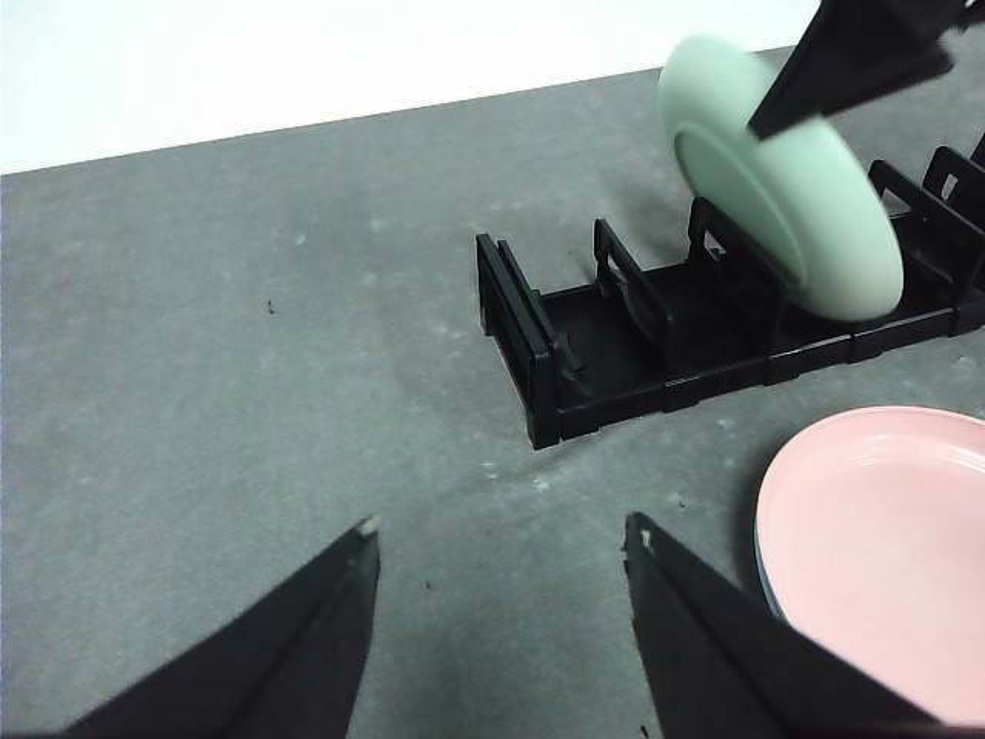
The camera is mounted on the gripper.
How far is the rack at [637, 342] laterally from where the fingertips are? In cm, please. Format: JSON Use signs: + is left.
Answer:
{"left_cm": -8.8}
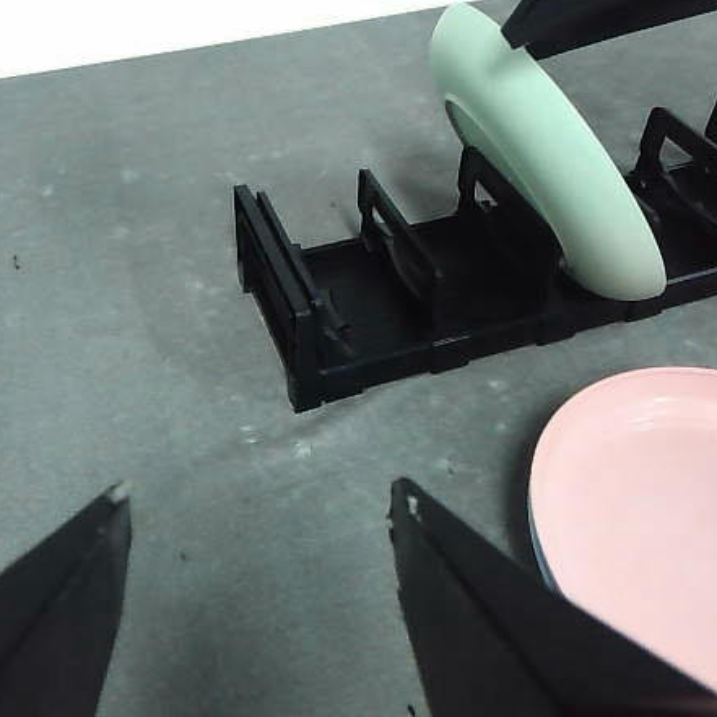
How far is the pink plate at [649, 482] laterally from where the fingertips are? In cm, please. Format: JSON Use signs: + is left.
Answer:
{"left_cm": -19.3}
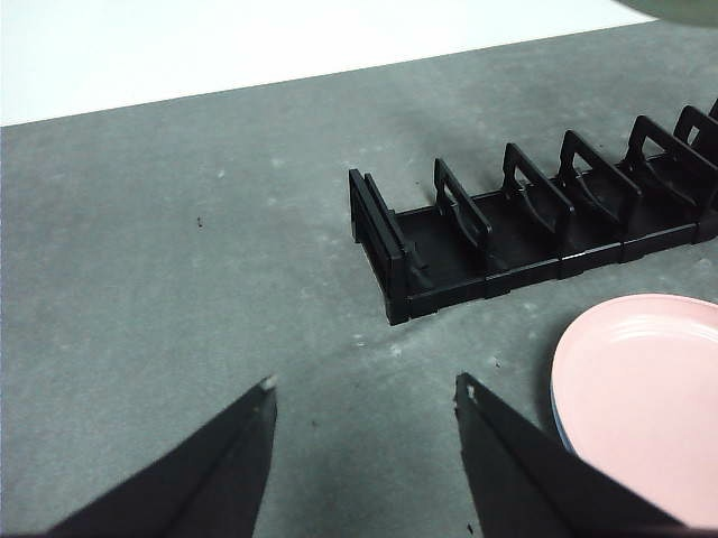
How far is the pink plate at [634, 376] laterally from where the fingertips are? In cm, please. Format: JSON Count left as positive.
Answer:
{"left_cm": -19.3}
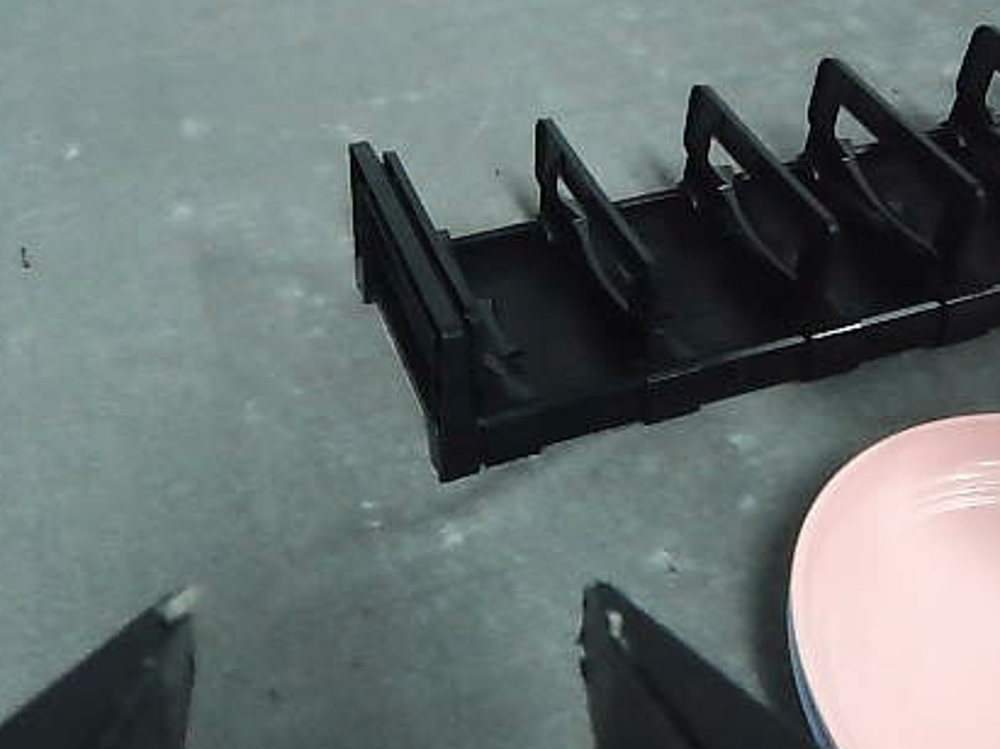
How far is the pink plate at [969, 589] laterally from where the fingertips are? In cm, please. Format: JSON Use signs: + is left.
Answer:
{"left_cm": -19.3}
